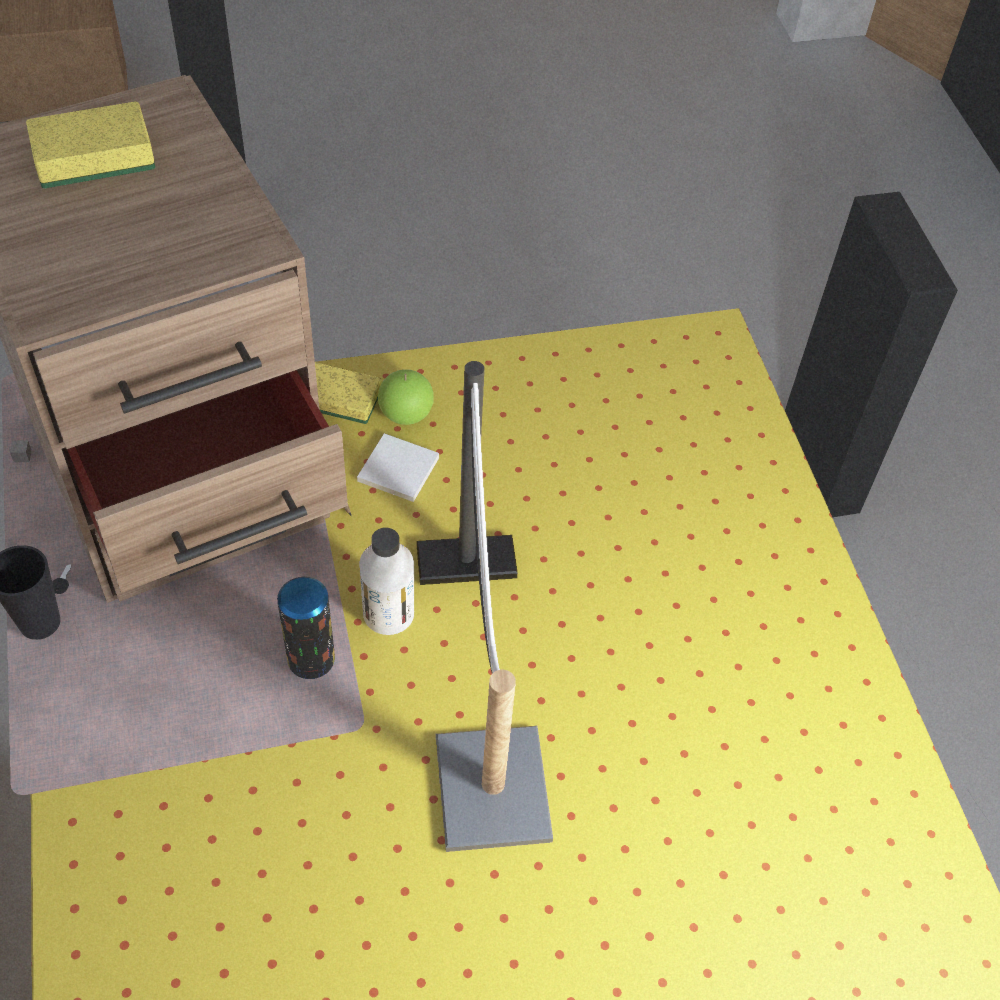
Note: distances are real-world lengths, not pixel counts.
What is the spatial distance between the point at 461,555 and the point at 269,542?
0.229 m

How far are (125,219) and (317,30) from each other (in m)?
2.691

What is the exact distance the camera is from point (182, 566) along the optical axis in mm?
1381

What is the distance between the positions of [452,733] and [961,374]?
6.754ft

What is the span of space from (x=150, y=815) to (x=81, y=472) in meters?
0.362

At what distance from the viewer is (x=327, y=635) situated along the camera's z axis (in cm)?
142.9

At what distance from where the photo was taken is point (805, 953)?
1322 mm

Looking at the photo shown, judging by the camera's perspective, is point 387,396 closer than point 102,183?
No

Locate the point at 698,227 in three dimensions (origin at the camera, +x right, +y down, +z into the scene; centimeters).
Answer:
(49.8, -68.4, 334.0)

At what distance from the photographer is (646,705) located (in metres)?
1.481

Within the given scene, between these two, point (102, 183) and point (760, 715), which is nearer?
point (102, 183)

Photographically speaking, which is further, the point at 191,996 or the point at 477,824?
the point at 477,824

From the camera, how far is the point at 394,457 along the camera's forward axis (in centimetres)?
166.4

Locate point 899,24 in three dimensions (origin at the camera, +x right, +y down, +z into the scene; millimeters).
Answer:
(1128, -1342, 3757)

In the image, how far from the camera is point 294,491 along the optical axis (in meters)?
1.378

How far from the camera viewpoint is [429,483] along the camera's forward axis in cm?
165.4

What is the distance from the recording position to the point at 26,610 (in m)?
1.437
